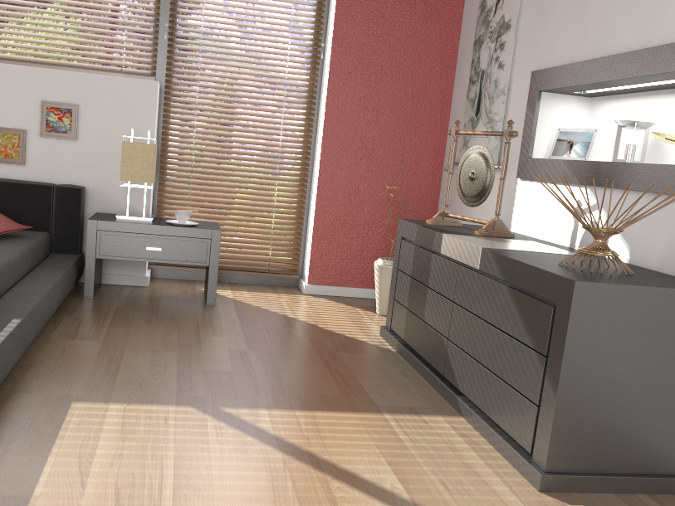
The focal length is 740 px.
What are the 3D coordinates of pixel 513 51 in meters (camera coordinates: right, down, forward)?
(0.89, -1.03, 3.83)

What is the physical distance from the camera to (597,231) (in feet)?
7.60

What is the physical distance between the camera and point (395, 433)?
241 centimetres

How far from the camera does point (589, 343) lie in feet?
6.79

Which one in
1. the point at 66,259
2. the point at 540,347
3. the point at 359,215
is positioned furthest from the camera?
the point at 359,215

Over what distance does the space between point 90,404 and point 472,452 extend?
1239 millimetres

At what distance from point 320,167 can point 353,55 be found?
700 mm

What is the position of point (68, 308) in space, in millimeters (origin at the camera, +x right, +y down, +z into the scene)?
(-1342, 275, 3614)

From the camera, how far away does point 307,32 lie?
15.2 ft

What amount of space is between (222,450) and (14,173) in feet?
8.88

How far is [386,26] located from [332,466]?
10.4ft

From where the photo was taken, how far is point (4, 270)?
2.97m

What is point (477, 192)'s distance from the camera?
130 inches

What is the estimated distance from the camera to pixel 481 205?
4096 mm

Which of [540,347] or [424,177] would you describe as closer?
[540,347]

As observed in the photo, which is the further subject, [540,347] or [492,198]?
[492,198]

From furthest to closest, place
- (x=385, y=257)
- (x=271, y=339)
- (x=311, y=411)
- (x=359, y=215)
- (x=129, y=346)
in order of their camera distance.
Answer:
(x=359, y=215) > (x=385, y=257) > (x=271, y=339) > (x=129, y=346) > (x=311, y=411)

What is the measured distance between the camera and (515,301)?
93.3 inches

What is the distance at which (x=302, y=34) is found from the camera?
4.60m

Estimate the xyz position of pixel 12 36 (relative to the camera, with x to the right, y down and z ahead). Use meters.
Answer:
(-1.90, -1.27, 4.28)

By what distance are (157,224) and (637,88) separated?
7.87ft

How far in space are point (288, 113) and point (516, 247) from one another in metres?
2.29

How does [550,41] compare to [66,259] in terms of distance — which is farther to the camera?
[66,259]
